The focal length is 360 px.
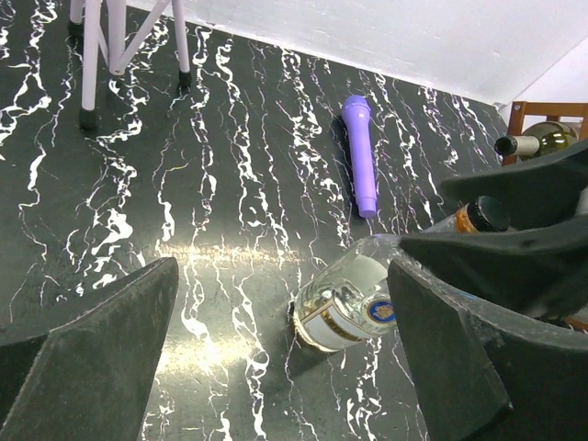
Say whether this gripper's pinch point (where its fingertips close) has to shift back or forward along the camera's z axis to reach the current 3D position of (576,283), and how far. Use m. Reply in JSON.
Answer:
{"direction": "forward", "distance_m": 0.020}

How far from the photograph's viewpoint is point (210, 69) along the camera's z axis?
58.3 centimetres

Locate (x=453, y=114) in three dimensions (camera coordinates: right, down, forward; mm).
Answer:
(383, -251, 823)

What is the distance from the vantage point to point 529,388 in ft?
0.213

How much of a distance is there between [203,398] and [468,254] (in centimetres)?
27.8

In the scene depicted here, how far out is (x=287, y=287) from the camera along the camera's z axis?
441 mm

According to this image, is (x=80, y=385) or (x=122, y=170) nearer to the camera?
(x=80, y=385)

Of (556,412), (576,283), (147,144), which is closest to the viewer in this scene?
(556,412)

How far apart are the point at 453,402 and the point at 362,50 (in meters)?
0.773

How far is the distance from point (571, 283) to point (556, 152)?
0.111 metres

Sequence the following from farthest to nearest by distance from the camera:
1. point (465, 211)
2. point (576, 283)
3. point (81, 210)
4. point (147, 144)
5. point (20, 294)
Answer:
point (147, 144) > point (81, 210) > point (20, 294) > point (465, 211) > point (576, 283)

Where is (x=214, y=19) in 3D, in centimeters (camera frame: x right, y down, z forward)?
(-13.0, -36.3, 63.6)

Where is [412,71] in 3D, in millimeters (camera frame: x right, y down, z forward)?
(284, -344, 807)

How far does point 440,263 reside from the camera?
0.736ft

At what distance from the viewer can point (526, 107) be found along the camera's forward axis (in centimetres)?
57.3

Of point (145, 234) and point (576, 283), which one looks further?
point (145, 234)

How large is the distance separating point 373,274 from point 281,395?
177 mm

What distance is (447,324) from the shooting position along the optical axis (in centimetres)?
9.7

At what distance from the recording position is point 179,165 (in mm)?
469

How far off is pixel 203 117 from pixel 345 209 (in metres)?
0.251

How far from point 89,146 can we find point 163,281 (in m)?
0.375

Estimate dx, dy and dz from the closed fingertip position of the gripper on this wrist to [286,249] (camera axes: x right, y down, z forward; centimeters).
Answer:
(0.0, 1.6, 31.9)

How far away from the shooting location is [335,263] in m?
0.346

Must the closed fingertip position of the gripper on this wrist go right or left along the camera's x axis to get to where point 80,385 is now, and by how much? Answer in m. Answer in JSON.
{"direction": "left", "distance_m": 0.044}

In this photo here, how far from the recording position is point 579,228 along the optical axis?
0.535 ft

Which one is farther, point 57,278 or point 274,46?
point 274,46

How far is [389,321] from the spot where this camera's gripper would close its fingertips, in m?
0.197
